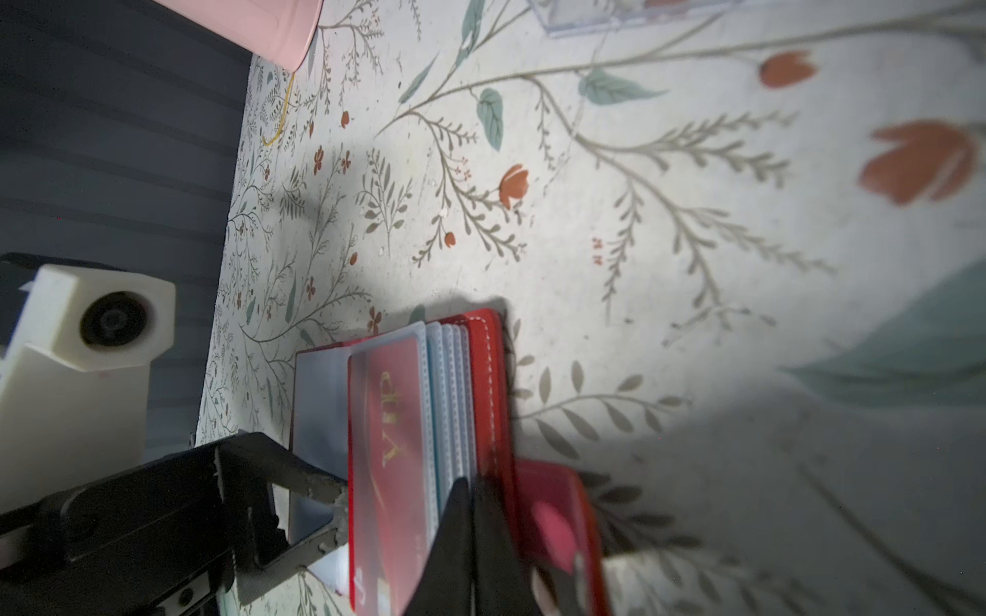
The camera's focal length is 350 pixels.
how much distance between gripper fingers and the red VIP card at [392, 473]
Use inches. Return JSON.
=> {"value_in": 1.1}
